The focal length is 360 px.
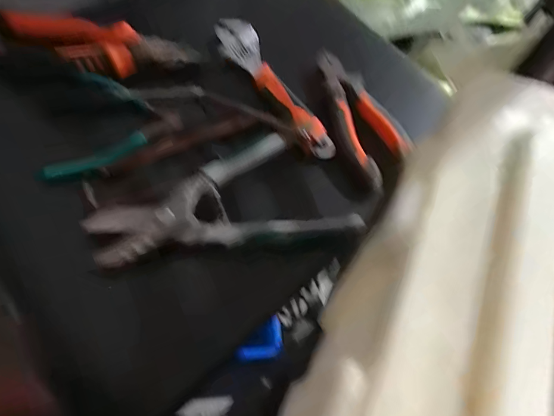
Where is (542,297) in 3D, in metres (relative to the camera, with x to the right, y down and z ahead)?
(0.074, 0.025, 0.100)

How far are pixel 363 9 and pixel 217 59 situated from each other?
14.82 inches

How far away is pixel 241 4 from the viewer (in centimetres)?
52.5

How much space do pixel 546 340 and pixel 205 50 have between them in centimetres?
35.4

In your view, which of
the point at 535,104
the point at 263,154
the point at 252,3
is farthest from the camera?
the point at 252,3

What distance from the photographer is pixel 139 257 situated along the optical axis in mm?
251

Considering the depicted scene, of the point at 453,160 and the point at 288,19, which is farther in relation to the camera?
the point at 288,19

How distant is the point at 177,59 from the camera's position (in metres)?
0.350

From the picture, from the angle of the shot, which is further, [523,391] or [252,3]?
[252,3]

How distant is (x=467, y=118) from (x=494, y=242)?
0.059 metres

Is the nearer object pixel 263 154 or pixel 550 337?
pixel 550 337

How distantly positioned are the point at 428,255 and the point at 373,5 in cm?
60.9

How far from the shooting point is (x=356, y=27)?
0.720 meters

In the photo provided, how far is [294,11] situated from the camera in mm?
616

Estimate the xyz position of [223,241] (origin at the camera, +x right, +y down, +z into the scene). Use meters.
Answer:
(-0.039, 0.024, 0.261)

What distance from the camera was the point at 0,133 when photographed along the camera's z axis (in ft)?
1.502

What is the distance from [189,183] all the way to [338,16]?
563mm

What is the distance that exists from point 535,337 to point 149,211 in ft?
0.756

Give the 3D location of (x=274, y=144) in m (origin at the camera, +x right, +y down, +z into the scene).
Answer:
(-0.002, -0.052, 0.295)

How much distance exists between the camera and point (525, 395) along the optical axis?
0.089m

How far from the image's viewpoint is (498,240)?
0.114 metres

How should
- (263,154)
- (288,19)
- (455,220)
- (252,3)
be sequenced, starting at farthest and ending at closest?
(288,19)
(252,3)
(263,154)
(455,220)

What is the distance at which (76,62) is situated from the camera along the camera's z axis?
329 millimetres
